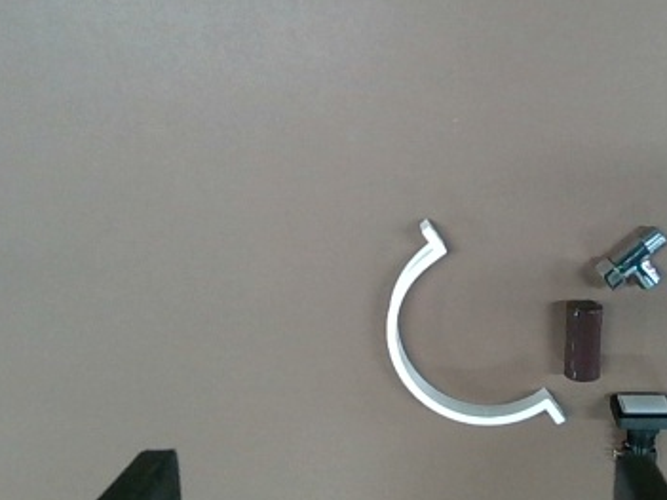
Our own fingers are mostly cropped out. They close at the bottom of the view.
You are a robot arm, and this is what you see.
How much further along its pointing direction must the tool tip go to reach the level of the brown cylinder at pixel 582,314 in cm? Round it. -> Close to 42 centimeters.
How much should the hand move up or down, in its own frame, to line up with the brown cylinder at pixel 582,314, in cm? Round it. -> The gripper should go 5 centimeters down.
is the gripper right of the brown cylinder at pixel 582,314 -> no
